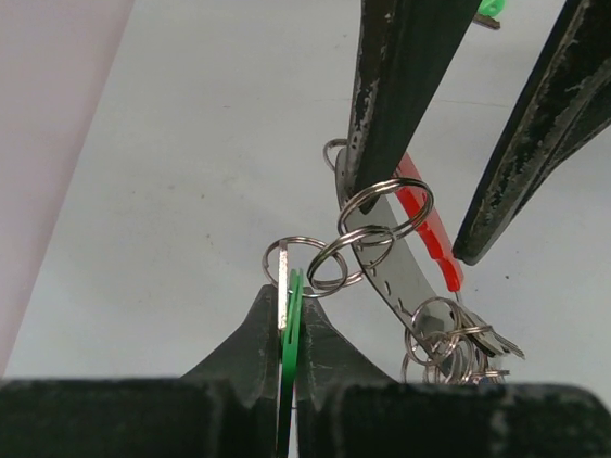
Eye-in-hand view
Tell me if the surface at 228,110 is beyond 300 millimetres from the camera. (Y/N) Y
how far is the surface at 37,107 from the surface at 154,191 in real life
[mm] ~197 millimetres
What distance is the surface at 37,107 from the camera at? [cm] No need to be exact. About 59 centimetres.
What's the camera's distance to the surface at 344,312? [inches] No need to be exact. About 16 inches.
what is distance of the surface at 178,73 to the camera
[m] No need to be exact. Looks like 0.58 metres.
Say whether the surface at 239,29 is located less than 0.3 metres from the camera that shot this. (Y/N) N
